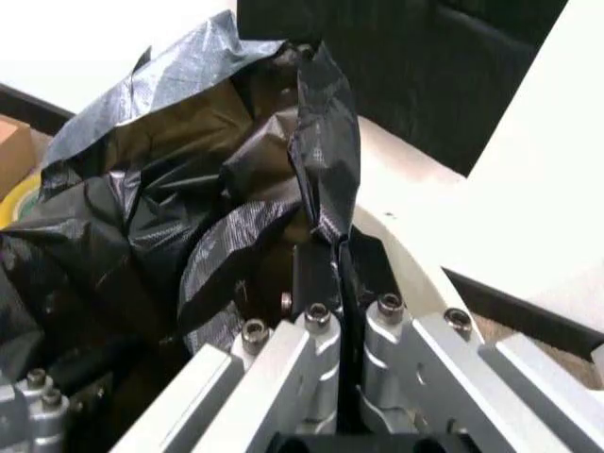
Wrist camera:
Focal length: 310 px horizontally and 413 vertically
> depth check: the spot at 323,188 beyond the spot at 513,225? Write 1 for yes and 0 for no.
0
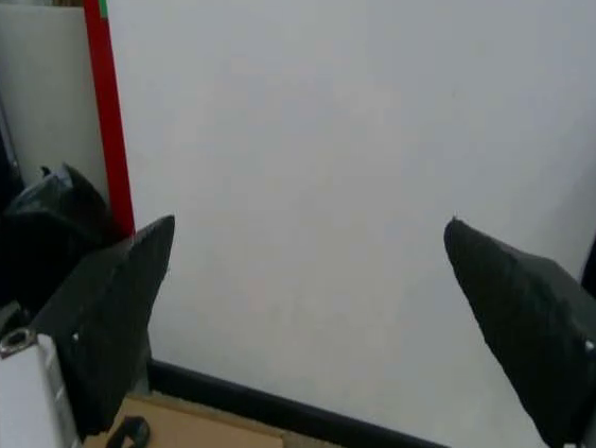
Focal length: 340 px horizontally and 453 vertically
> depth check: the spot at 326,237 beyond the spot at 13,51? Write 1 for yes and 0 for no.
0
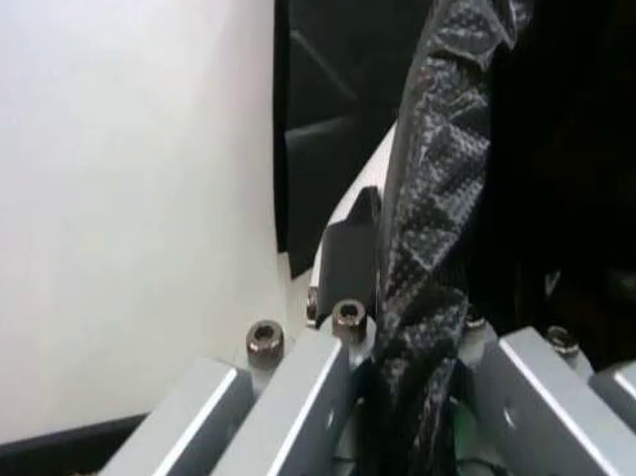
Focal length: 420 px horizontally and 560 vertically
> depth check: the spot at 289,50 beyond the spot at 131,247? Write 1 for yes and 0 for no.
0
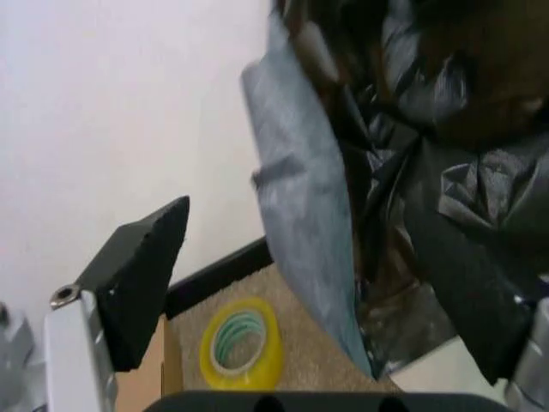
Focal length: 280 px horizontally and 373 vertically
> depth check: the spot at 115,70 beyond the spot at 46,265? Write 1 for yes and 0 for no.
0
